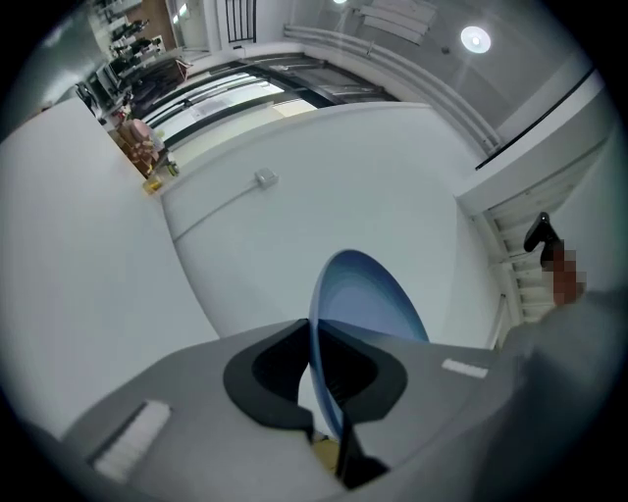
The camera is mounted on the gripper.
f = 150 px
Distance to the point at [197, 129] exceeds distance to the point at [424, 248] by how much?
about 0.366 m

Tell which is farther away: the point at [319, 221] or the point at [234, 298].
the point at [319, 221]

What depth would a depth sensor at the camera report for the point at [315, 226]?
about 0.645 m

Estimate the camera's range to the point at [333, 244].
about 0.636 m

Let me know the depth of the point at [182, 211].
about 0.559 m

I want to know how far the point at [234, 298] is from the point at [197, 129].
about 1.789 m

